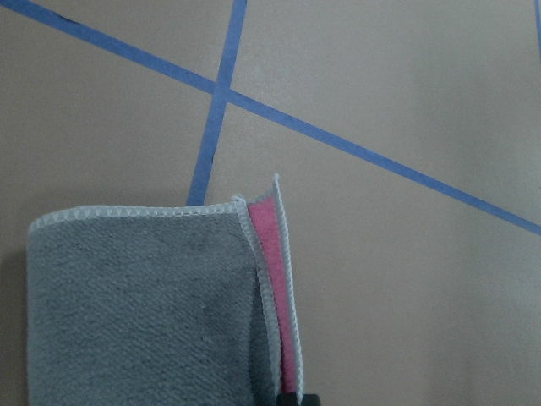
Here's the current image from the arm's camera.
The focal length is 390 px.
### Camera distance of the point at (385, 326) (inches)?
Looks like 10.8 in.

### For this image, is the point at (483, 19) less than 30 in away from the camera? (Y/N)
Y.

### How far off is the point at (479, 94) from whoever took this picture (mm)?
Its depth is about 406 mm.

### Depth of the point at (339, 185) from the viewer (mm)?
287 mm, roughly.

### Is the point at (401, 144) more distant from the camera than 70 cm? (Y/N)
N.

